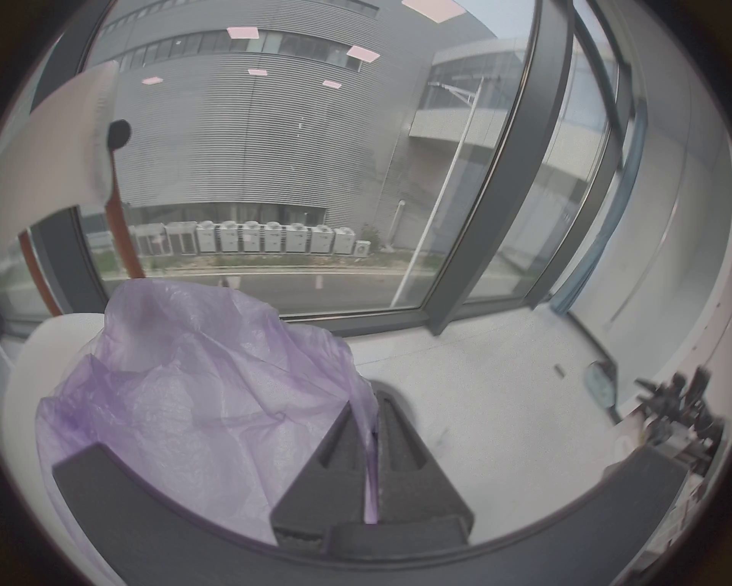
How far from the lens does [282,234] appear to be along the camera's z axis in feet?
1.753

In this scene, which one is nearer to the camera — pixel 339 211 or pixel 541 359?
pixel 339 211

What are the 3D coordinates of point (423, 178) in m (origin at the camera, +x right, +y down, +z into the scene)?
(0.187, -0.373, 0.579)

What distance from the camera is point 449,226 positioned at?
74.9 cm

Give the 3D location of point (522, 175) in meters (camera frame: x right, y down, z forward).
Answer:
(0.551, -0.415, 0.519)

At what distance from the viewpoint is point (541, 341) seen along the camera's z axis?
4.140 feet

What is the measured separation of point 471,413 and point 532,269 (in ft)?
4.568

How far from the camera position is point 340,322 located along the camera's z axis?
82.8cm

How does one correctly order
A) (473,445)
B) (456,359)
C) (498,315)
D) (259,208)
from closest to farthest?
(259,208) → (473,445) → (456,359) → (498,315)

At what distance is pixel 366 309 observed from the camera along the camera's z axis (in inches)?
34.65

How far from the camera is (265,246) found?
0.535 meters

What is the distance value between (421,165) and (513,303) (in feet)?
5.197

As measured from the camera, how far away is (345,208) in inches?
21.97

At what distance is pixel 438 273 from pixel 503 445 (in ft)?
2.665

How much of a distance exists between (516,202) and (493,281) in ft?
2.432

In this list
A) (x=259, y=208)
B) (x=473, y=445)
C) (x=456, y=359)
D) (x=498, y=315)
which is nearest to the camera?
(x=259, y=208)

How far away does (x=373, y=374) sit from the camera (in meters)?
0.739

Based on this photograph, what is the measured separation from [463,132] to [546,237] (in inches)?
49.00

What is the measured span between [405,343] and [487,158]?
85.8 cm

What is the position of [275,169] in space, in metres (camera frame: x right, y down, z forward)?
(-0.225, -0.307, 0.419)

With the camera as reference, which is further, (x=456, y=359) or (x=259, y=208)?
(x=456, y=359)

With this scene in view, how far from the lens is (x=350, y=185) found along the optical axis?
519mm

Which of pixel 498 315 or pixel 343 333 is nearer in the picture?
pixel 343 333
